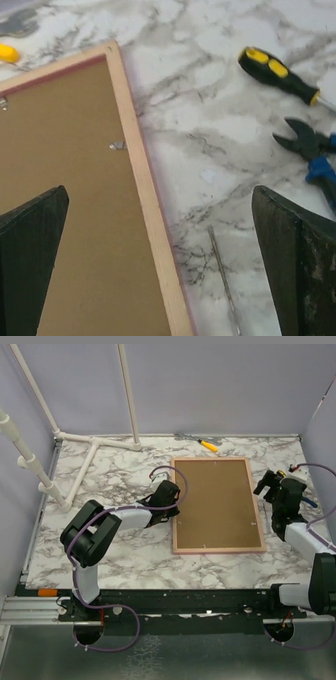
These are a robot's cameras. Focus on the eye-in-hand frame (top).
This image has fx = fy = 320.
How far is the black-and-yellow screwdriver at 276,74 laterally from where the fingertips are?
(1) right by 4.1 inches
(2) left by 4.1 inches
(1) right by 4.1 inches
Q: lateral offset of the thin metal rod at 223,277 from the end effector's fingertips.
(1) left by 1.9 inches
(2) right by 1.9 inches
(2) right by 1.9 inches
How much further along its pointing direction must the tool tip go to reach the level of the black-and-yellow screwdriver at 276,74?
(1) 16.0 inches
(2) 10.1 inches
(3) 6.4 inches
(3) 6.4 inches
